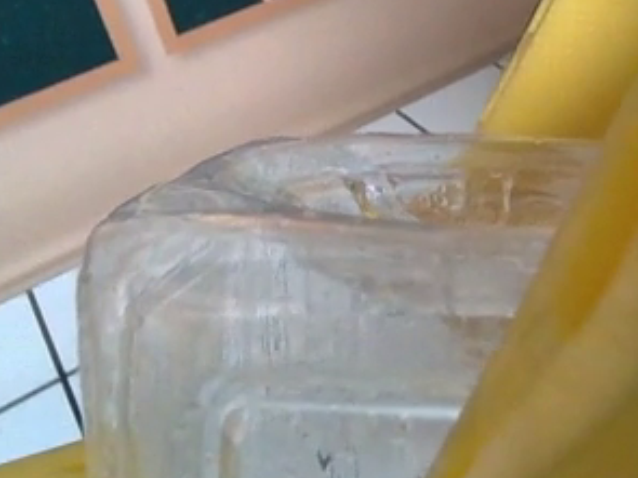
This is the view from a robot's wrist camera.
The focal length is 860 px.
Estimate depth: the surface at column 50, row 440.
About 0.511m.
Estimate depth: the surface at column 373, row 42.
About 0.693m.
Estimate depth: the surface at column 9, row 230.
About 0.638m.
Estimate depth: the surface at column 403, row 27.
About 0.701m.
